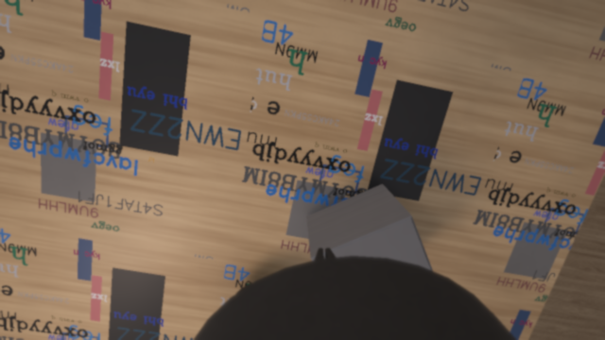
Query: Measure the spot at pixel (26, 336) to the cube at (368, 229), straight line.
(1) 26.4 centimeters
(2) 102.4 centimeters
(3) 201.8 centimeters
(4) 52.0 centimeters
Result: (1) 26.4 centimeters
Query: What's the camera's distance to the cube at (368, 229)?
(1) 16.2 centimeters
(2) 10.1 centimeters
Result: (1) 16.2 centimeters
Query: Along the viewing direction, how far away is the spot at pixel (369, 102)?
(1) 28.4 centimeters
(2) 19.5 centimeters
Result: (2) 19.5 centimeters
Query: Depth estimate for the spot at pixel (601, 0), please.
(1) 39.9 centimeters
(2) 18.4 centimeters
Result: (2) 18.4 centimeters
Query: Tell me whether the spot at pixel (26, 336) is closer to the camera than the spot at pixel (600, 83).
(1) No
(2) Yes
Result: (1) No
